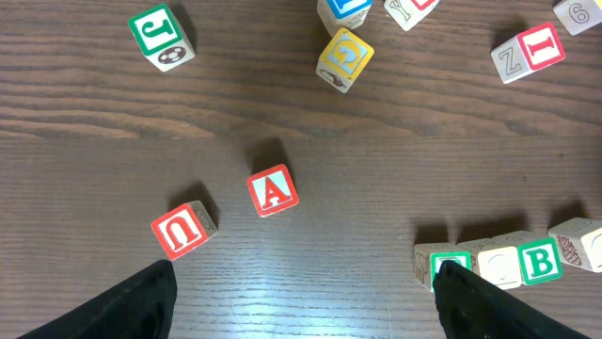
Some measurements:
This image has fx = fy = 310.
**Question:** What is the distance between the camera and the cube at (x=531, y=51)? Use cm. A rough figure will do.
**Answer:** 22cm

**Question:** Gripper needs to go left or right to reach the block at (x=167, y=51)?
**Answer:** Left

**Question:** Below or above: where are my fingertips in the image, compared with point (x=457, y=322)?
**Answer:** Above

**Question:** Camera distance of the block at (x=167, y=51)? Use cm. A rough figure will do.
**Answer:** 22cm

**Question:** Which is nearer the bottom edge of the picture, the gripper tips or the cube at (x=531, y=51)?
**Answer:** The gripper tips

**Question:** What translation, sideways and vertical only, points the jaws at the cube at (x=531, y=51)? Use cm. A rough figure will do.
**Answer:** 17cm right, then 5cm up

